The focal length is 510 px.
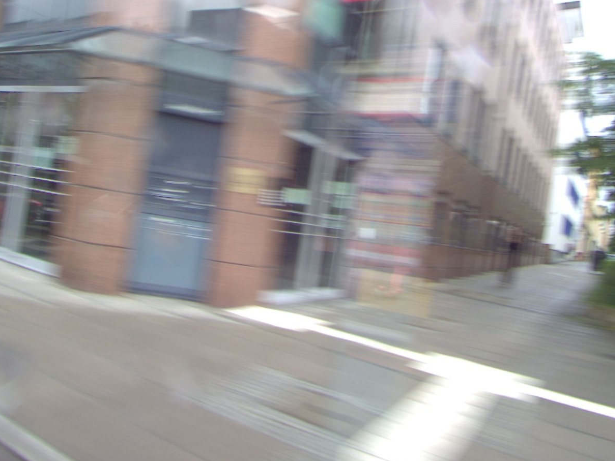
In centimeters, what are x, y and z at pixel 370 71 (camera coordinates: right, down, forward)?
(33, -81, 269)

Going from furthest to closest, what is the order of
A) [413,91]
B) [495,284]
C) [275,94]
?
[495,284] → [275,94] → [413,91]

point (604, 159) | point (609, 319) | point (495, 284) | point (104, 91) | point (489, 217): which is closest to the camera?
point (104, 91)

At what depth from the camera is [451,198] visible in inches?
563

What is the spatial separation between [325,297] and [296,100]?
12.8 feet

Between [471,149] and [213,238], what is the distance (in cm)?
1126

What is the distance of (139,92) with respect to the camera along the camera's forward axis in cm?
628

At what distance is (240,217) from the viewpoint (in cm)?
670

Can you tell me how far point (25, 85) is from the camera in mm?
7319

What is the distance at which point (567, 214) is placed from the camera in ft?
139

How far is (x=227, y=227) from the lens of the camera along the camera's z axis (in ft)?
21.8

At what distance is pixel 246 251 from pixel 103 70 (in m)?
2.83

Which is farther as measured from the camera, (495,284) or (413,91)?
(495,284)

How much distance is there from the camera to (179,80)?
21.4 ft

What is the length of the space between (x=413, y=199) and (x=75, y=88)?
18.8 ft

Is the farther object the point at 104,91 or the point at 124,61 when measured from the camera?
the point at 104,91

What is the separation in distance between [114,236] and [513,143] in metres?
18.2

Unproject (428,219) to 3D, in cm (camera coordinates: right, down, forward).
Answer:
(299, -25, 1279)

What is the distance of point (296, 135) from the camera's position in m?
7.45

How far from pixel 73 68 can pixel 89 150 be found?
40.5 inches

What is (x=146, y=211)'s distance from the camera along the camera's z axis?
6.52 m

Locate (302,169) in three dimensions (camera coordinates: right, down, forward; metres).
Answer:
(-0.16, -1.89, 16.39)

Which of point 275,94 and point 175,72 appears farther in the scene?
point 275,94
